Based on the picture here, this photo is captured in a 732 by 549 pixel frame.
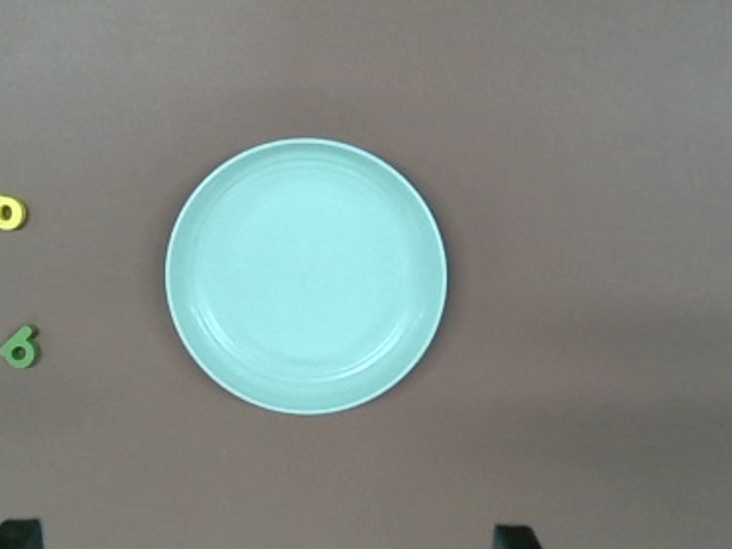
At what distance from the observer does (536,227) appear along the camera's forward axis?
0.558 meters

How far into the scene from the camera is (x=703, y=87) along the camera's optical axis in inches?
21.30

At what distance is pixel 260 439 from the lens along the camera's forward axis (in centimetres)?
58.6

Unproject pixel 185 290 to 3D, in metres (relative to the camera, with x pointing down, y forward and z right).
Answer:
(0.011, 0.546, -0.131)

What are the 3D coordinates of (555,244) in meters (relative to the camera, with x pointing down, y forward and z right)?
(-0.022, 0.560, 0.137)

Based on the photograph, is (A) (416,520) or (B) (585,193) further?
(A) (416,520)

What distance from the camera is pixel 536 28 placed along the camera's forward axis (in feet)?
1.747

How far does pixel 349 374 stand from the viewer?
567mm

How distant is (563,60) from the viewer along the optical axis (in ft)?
1.761

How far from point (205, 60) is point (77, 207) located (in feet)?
0.473

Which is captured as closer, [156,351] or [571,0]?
[571,0]

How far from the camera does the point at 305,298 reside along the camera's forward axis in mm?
561

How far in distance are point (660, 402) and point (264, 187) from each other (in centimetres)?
33.5

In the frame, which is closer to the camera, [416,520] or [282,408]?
[282,408]

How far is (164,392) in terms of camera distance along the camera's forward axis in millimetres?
579

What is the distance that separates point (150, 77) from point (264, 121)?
87 millimetres

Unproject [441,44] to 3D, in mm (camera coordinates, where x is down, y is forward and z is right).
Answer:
(-161, 534, 52)

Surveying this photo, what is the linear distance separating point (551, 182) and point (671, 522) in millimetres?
282

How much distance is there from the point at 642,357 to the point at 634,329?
0.022 m

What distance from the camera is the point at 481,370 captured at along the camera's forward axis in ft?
1.893

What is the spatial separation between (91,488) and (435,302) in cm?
31.0
